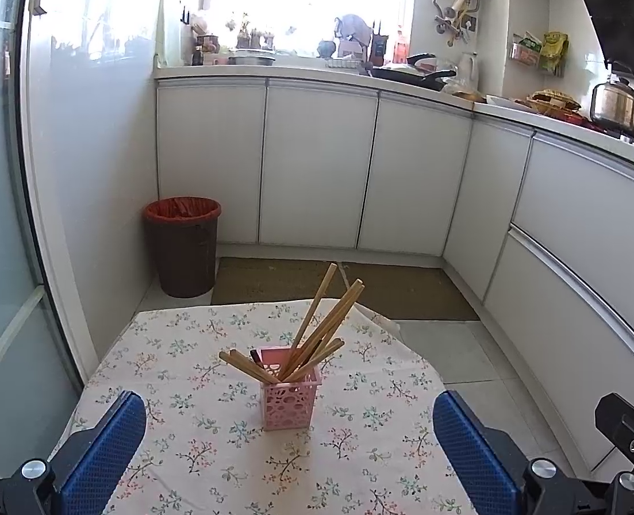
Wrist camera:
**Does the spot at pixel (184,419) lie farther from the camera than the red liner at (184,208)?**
No

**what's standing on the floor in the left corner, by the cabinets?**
a trash bin

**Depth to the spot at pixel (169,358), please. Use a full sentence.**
Relative to the camera, the spot at pixel (169,358) sits at a depth of 55.8 cm.

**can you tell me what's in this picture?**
a robot gripper's view of a kitchen, with a pink holder of wooden chopsticks on a floral tablecloth and cabinets, a bin and a cluttered counter behind it.

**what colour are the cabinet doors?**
white

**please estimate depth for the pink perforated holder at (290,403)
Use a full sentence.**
Looking through the camera, the pink perforated holder at (290,403) is about 43.7 cm away.

